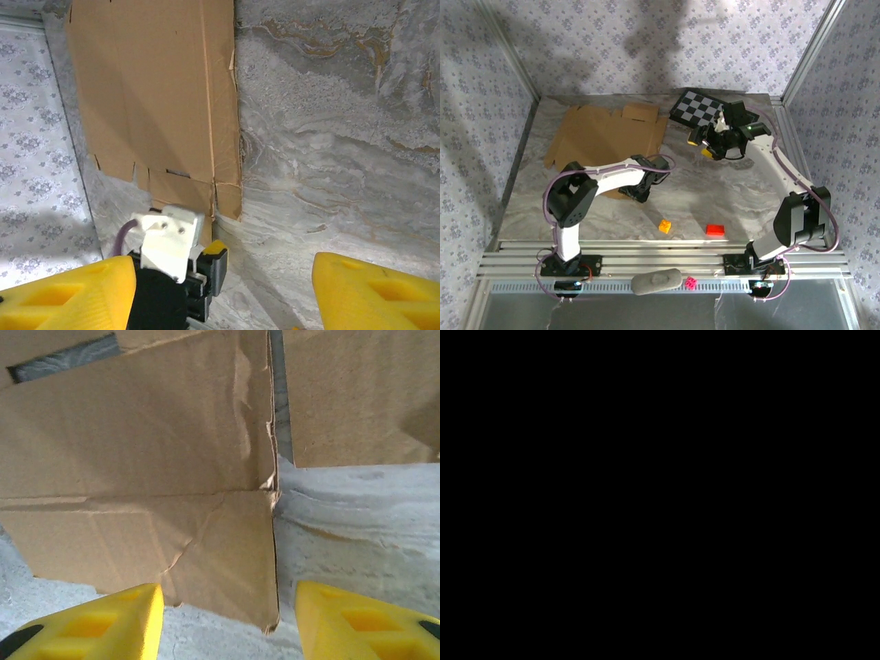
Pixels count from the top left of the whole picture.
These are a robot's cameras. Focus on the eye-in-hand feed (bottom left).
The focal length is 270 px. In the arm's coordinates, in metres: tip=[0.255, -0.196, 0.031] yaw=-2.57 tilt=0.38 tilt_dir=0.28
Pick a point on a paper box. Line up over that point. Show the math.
Paper box: at (138, 453)
Where the gripper would land: (240, 573)
Error right in the picture ≈ -0.042 m
Error up in the picture ≈ 0.045 m
Picture right, in the arm's axes = (cos(yaw), sin(yaw)) = (cos(-2.57), sin(-2.57)) = (-0.841, -0.541)
Picture up, in the arm's axes = (-sin(yaw), cos(yaw)) = (0.541, -0.841)
Move = error right * picture right + error up * picture up = -0.042 * (-0.841, -0.541) + 0.045 * (0.541, -0.841) = (0.060, -0.015) m
New position = tip + move = (0.255, -0.196) + (0.060, -0.015) = (0.315, -0.211) m
Distance to move = sqrt(0.060^2 + (-0.015)^2) = 0.062 m
Lined up already (within 0.02 m)? 0.062 >= 0.02, so no
